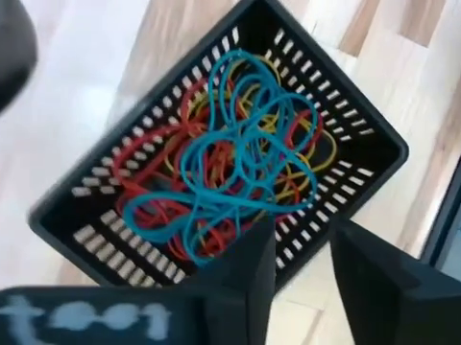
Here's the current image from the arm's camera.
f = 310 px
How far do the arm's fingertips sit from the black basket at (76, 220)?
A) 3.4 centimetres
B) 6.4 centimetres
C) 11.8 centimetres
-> C
